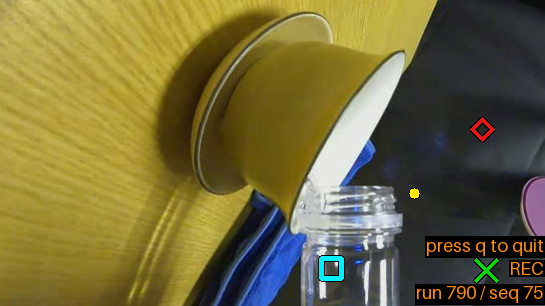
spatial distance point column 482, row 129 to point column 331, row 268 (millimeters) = 611
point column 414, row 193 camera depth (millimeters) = 589
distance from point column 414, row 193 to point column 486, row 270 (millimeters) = 241
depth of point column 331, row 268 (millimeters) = 100
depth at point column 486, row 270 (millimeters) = 417
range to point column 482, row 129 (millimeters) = 535
